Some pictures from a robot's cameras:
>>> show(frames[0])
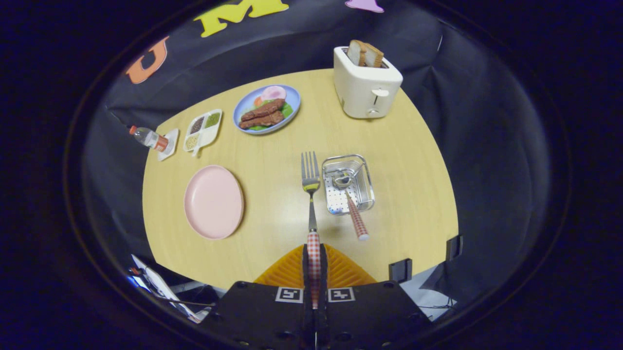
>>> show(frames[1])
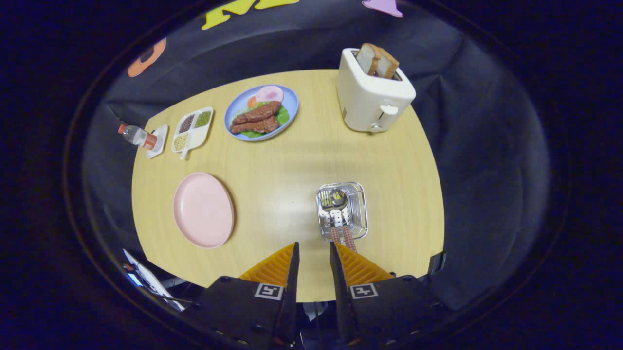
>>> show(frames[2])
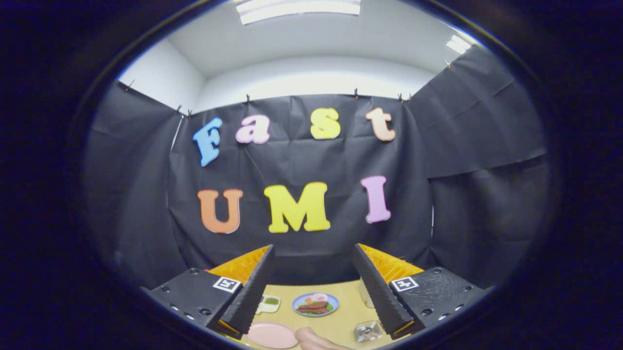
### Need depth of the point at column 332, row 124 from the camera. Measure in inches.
36.5 inches

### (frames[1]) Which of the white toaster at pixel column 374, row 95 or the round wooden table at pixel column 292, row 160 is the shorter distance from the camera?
The white toaster

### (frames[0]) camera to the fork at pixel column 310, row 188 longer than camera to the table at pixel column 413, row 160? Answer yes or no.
No

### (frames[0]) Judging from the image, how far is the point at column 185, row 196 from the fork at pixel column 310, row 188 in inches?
15.4 inches

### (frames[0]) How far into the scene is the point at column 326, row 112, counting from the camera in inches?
15.8 inches

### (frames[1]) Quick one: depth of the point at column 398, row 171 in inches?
13.9 inches

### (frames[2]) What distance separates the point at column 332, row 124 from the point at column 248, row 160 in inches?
22.3 inches

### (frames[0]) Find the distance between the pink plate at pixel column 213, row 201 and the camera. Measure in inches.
13.6 inches

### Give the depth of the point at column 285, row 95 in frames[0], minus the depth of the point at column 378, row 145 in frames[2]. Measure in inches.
-19.9 inches

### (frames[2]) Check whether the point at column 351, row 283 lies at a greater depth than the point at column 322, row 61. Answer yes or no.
No

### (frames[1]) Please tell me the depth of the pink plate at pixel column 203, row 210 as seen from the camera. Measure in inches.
12.5 inches

